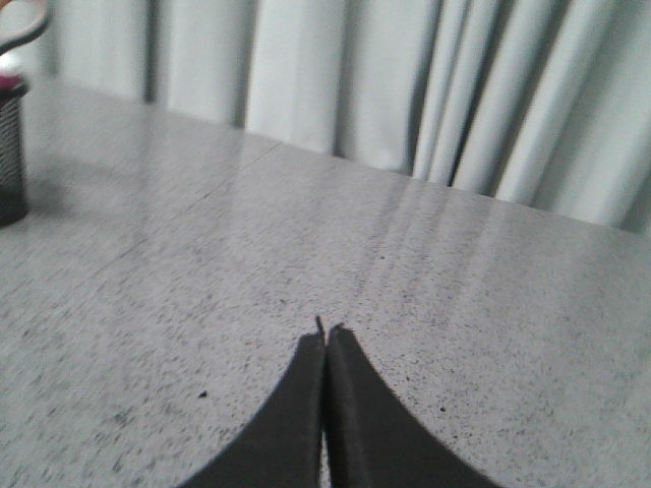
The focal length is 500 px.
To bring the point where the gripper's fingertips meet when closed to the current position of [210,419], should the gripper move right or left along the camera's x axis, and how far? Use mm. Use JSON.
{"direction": "left", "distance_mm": 59}

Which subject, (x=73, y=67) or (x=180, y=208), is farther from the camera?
(x=73, y=67)

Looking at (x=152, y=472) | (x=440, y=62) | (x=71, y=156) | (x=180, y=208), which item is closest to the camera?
(x=152, y=472)

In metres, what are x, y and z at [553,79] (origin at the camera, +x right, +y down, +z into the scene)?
(0.273, -0.187, 0.611)

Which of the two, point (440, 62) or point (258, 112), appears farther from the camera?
point (258, 112)

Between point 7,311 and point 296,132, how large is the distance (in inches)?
18.11

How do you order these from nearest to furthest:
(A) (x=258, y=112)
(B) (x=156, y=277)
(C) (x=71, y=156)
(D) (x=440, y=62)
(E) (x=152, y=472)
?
(E) (x=152, y=472) → (B) (x=156, y=277) → (C) (x=71, y=156) → (D) (x=440, y=62) → (A) (x=258, y=112)

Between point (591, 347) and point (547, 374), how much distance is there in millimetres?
65

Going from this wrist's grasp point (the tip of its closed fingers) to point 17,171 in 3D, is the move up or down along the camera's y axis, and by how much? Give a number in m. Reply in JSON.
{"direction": "up", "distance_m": 0.077}

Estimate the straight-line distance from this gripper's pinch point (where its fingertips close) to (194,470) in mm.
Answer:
138

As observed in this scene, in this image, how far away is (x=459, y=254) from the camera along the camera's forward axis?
473 millimetres

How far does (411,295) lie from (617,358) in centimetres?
15.2

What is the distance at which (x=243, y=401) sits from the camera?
259 millimetres

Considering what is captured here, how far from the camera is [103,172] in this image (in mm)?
485

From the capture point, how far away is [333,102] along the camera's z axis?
0.68 meters

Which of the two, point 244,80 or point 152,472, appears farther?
point 244,80

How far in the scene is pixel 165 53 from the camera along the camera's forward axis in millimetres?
707

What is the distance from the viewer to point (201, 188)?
49.6 cm

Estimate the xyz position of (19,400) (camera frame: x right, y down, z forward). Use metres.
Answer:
(-0.144, 0.078, 0.234)

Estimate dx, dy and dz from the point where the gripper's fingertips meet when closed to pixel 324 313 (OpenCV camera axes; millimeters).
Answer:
(-4, 24, 226)

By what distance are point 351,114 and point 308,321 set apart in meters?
0.44

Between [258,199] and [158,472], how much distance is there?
0.31 metres

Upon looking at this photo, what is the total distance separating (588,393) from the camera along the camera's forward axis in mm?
319

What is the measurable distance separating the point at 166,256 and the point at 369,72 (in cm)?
42.6

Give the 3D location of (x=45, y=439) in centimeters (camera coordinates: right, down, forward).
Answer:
(-12.3, 9.0, 21.8)

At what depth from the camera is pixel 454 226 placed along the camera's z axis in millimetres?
538

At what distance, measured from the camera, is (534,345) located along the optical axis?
0.36 metres
